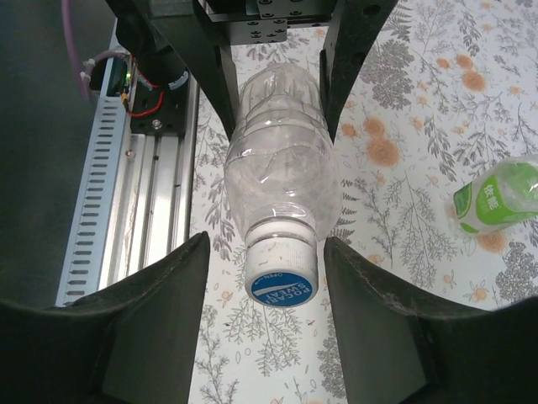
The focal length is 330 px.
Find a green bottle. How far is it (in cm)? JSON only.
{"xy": [499, 199], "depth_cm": 33.6}
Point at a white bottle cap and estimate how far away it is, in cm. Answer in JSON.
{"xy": [281, 263], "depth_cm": 12.7}
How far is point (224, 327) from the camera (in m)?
0.351
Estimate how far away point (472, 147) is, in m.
0.473
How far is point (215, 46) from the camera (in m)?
0.168
